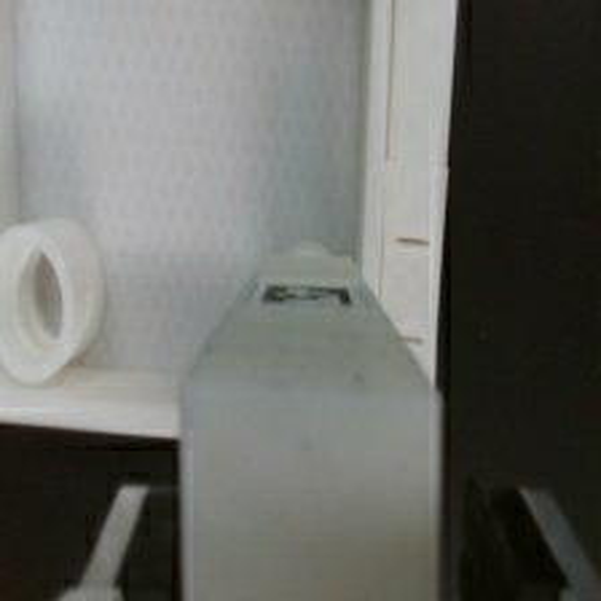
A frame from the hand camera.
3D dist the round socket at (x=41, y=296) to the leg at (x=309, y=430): 162 mm
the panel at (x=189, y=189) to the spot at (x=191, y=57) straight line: 30 mm
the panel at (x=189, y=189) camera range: 178 mm
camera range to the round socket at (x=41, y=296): 177 mm
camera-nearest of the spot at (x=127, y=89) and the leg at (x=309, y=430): the leg at (x=309, y=430)
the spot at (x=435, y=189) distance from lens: 152 mm
